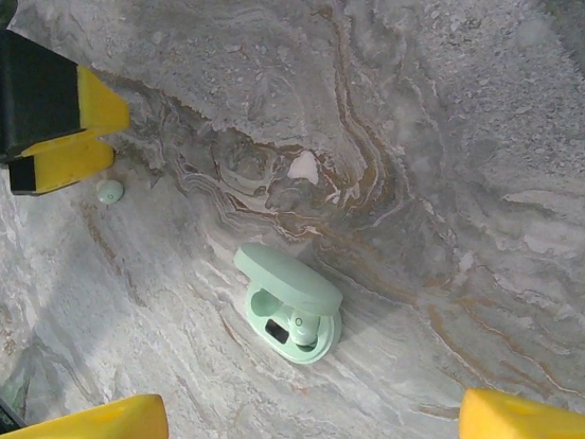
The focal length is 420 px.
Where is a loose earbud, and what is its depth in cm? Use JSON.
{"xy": [109, 191], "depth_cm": 32.3}
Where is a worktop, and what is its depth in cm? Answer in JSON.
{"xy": [519, 159], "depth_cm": 18.3}
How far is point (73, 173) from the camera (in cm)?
32.2
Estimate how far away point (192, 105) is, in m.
0.293
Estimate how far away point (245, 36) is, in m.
0.270
